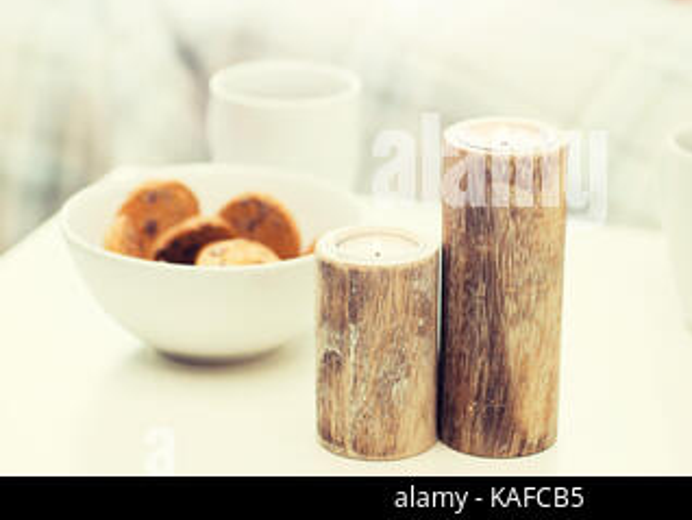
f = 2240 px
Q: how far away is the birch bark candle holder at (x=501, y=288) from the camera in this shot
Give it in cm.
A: Estimated at 102.5 cm.
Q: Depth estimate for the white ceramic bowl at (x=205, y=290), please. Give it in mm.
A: 1072 mm, roughly.
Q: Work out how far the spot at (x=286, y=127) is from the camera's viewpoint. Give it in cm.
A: The camera is 127.4 cm from the spot at (x=286, y=127).
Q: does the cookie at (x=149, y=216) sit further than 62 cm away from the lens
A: yes
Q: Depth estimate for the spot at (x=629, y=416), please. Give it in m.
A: I'd estimate 1.099 m.
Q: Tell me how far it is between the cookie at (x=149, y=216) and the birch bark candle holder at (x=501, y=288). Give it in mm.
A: About 222 mm apart.
